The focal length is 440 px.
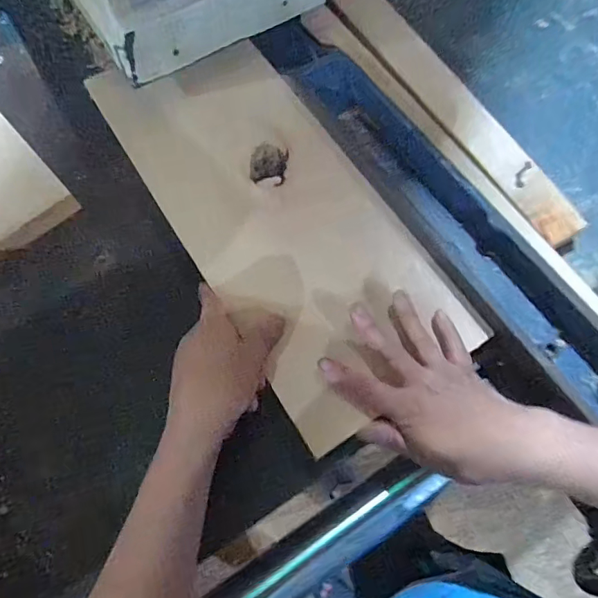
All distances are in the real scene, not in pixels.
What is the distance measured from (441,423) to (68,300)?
0.325 m

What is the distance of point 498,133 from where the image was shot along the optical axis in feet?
1.378

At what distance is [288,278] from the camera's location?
37.4cm

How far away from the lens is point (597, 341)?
33.9cm

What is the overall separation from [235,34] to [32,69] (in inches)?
9.72

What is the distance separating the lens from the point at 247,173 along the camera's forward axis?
1.349 ft

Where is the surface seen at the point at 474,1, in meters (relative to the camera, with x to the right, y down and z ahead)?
(0.209, -0.354, 0.529)

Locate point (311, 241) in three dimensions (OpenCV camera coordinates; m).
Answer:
(0.010, -0.050, 0.386)

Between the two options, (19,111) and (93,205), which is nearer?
(93,205)

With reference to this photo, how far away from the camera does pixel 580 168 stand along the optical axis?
0.438m

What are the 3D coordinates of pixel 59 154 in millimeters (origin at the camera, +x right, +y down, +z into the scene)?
(-243, -147, 451)

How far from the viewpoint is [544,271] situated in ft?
1.165

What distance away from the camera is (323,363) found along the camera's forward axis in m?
0.337

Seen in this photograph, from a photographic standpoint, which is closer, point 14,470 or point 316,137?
point 14,470

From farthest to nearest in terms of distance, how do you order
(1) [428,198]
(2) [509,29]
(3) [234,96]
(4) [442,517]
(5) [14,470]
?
1. (4) [442,517]
2. (2) [509,29]
3. (3) [234,96]
4. (1) [428,198]
5. (5) [14,470]

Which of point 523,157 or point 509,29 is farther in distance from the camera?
point 509,29

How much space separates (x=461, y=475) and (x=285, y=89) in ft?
1.264

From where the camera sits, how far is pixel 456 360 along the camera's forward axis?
0.334 metres

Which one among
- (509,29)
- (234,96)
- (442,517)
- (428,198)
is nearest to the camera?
(428,198)

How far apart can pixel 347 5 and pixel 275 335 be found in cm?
39.1

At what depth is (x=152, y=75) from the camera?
1.373ft

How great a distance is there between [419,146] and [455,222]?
77 mm

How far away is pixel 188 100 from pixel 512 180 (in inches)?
12.49
